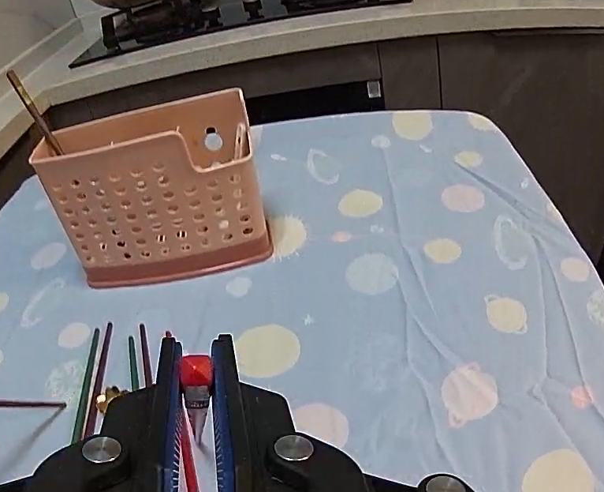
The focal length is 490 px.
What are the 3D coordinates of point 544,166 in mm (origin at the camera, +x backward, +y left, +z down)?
(-1031, -573, -175)

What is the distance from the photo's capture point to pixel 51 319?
16.31 inches

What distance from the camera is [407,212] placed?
475 millimetres

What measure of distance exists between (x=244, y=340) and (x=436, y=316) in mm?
151

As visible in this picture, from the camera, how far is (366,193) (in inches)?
19.97

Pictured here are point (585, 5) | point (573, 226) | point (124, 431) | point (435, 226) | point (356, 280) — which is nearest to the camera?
point (124, 431)

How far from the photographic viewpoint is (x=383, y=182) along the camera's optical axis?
51.9 centimetres

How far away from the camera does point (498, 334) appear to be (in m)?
0.349

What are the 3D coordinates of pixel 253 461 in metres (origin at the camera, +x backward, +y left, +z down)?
(-0.078, 0.007, 0.037)

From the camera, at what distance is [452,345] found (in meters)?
0.347

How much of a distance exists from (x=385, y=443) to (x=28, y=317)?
1.133 ft

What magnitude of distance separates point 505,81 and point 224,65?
56.7cm

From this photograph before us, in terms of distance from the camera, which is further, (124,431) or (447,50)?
(447,50)

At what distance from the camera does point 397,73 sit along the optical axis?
35.36 inches

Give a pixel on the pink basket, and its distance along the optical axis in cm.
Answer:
[148, 197], 39.3 cm

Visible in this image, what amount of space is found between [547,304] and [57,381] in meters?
0.406

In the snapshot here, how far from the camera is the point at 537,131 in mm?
975

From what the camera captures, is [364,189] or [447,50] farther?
[447,50]

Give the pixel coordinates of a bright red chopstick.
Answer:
(195,370)
